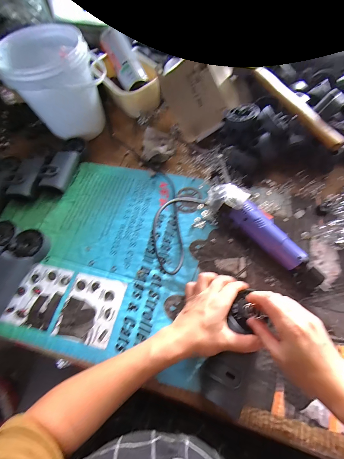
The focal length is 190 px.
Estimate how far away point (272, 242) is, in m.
0.324
